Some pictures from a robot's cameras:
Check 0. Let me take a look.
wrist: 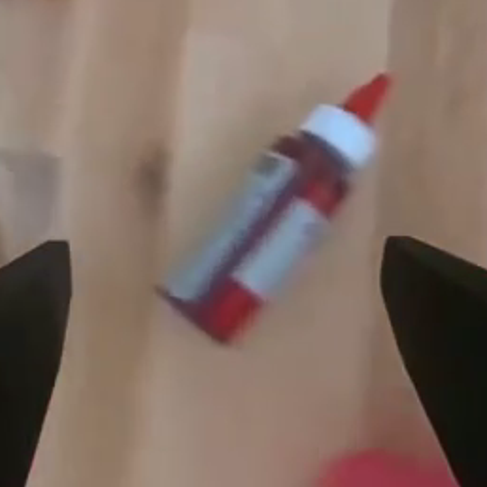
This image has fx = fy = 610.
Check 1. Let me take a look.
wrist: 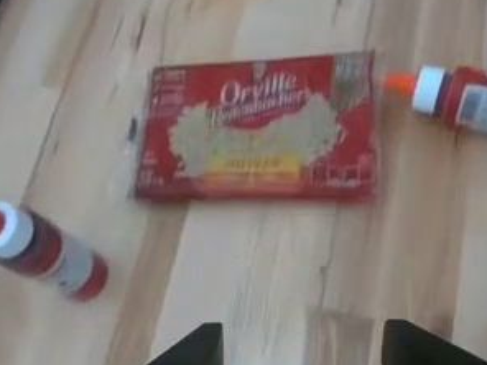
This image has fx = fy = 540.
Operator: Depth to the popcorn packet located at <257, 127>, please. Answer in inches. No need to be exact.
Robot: 14 in
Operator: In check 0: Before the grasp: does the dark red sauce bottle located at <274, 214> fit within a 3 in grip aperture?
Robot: yes
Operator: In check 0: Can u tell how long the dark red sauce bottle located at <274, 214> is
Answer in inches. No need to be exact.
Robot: 5 in
